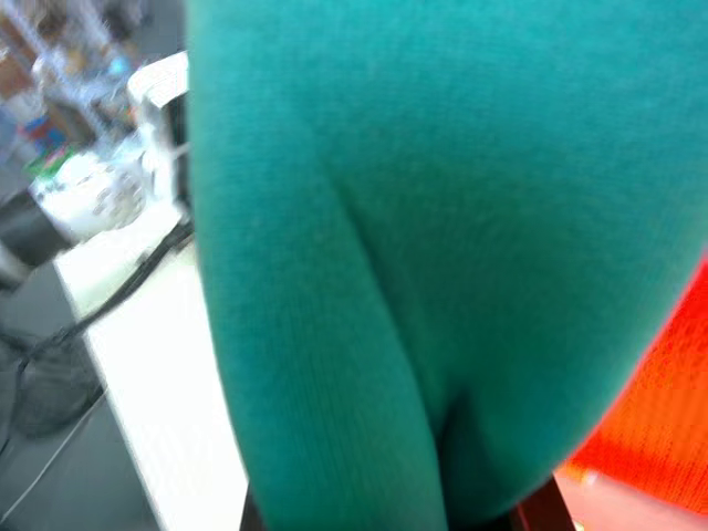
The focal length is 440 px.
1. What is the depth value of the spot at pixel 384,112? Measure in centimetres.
4.7
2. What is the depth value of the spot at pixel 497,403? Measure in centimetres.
5.8
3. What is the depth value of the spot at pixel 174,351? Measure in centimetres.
35.2
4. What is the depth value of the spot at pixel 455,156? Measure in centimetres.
4.9
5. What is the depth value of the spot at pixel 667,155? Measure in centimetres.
4.8
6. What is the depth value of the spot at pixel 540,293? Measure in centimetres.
5.4
